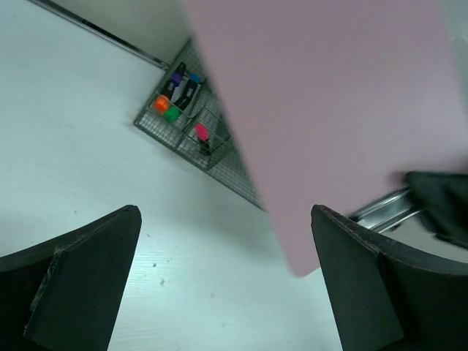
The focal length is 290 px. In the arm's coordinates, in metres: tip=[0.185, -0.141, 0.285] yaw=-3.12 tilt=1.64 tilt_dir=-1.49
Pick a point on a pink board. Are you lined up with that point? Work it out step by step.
Pink board: pixel (338, 91)
Spot straight below the gripper: (60, 336)
Offset right in the picture ≈ 0.076 m
Offset up in the picture ≈ 0.133 m
Picture right, in the arm's axes = (cos(yaw), sin(yaw)) = (cos(-3.12), sin(-3.12)) = (-1.000, -0.022)
Picture up, in the arm's axes = (-sin(yaw), cos(yaw)) = (0.022, -1.000)
Move = offset right × picture right + offset up × picture up = 0.076 × (-1.000, -0.022) + 0.133 × (0.022, -1.000) = (-0.073, -0.135) m
Target = tip + move = (0.185, -0.141) + (-0.073, -0.135) = (0.112, -0.276) m
Distance to move = √((-0.073)² + (-0.135)²) = 0.153 m
Lined up (within 0.02 m)? 0.153 ≥ 0.02, so no
